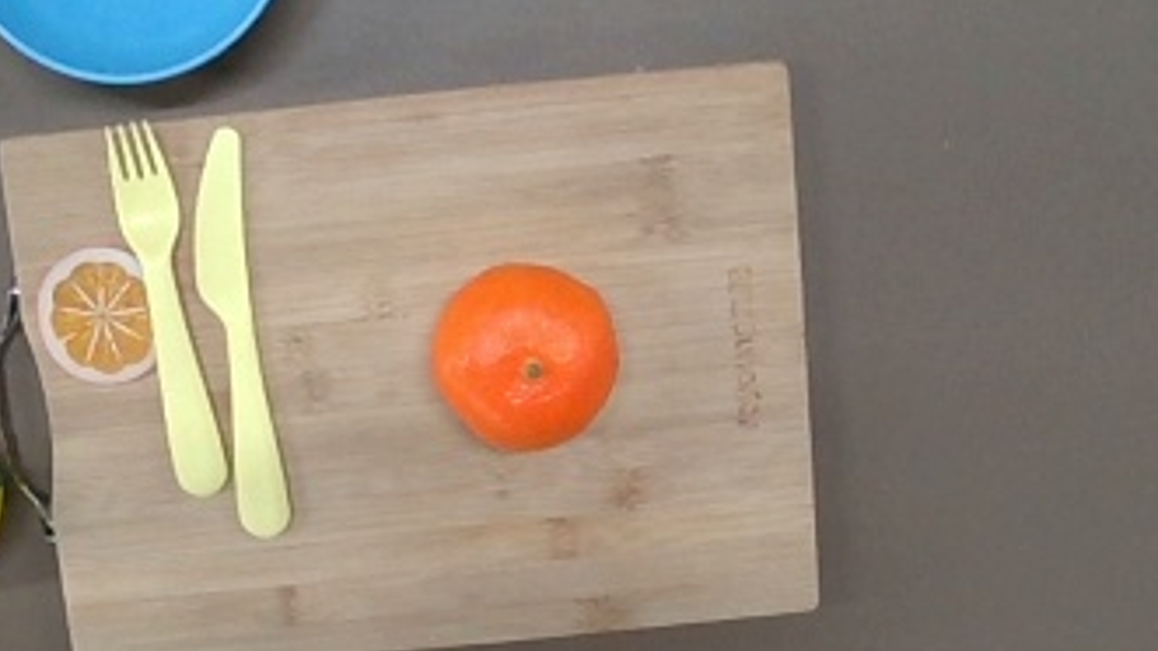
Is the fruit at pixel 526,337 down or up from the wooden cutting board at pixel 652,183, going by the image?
down
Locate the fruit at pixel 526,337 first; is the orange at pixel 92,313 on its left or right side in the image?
left
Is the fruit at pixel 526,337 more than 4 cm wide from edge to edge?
yep
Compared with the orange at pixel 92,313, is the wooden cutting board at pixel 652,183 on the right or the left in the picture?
right
